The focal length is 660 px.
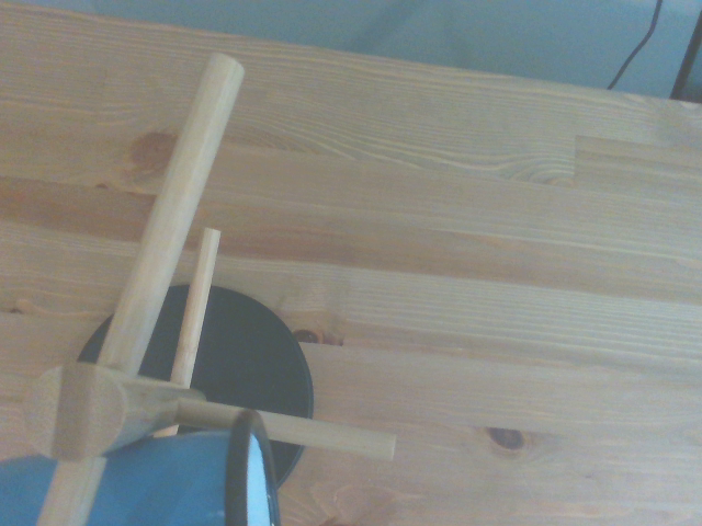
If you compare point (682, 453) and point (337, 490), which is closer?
point (337, 490)

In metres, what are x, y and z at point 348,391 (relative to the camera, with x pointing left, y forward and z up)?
(0.000, 0.462, -0.085)

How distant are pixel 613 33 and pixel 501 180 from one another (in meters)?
0.577

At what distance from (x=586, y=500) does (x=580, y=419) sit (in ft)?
0.181

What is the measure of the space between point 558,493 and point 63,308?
362 millimetres

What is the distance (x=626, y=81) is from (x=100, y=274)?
877 mm

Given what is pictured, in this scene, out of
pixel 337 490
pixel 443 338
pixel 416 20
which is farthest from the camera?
pixel 416 20

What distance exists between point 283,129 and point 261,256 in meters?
0.098

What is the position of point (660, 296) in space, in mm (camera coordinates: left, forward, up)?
(-236, 506, -19)

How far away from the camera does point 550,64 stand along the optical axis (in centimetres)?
101.1

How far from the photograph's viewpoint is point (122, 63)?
0.488 metres

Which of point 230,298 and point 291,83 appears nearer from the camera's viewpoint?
point 230,298

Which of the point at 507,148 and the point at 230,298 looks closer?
the point at 230,298

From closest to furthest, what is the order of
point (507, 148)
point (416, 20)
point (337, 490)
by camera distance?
point (337, 490) → point (507, 148) → point (416, 20)

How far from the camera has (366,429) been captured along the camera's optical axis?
45.9 centimetres

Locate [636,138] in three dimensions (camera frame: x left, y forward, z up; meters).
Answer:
(-0.228, 0.529, 0.105)

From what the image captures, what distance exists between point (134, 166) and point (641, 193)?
383 mm

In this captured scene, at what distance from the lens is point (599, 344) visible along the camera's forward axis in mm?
492

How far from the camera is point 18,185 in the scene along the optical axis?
461mm

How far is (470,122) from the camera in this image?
0.514 meters

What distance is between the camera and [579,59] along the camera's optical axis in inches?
39.40

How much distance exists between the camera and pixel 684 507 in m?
0.475

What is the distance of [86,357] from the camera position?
43.5 centimetres
